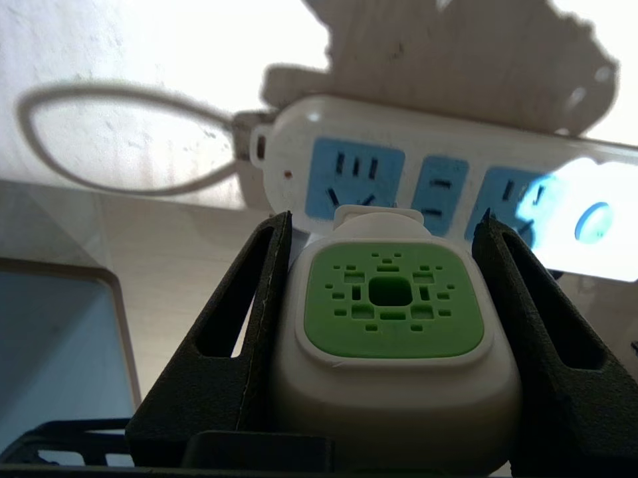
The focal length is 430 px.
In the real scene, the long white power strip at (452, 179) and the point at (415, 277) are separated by 8.8 cm, point to point.
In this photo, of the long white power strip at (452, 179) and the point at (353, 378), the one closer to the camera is the point at (353, 378).
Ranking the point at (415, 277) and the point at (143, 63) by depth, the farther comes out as the point at (143, 63).
